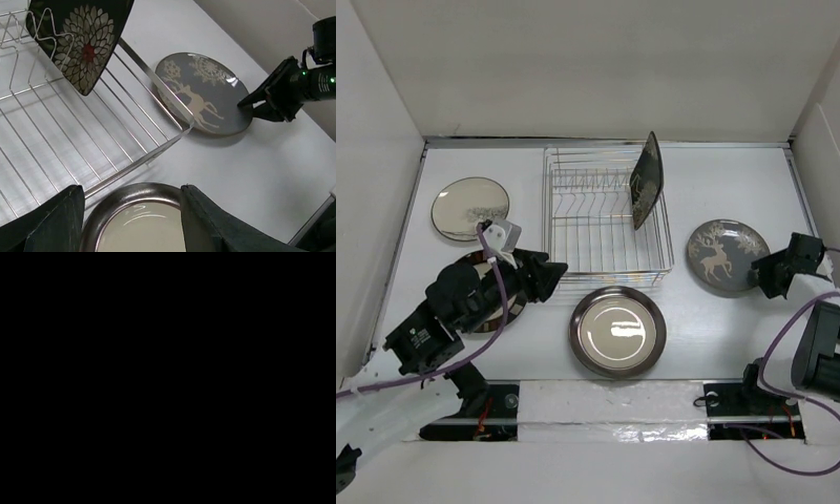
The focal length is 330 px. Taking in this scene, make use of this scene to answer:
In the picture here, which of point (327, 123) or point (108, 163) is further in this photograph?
point (327, 123)

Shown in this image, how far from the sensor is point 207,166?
1.847ft

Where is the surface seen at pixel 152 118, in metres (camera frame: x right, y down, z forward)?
(-0.028, -0.012, 0.577)

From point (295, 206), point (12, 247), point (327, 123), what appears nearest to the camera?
point (12, 247)

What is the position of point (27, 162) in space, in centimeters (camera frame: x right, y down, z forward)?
(-19.6, 5.0, 43.8)

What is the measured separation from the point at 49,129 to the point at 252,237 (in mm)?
448

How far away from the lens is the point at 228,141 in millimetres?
619

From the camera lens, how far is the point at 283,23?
0.805 metres

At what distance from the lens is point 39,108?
49.9cm

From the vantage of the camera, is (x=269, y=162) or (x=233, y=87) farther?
(x=233, y=87)

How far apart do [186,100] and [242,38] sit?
0.351 metres

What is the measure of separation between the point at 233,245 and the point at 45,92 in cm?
50.3

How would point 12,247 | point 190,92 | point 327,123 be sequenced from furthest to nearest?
point 327,123, point 190,92, point 12,247

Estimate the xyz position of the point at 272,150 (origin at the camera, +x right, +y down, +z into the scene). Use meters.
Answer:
(0.205, 0.049, 0.654)

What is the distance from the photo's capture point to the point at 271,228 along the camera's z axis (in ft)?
1.765

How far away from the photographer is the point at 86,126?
20.19 inches

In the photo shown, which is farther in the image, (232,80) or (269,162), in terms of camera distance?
(232,80)

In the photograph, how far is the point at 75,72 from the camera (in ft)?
1.689

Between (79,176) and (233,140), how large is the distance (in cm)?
30.6

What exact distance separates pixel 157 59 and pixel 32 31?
248mm

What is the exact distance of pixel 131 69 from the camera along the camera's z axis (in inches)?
24.96

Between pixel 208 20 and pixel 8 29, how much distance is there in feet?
1.602

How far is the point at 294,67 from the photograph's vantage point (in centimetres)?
58.5
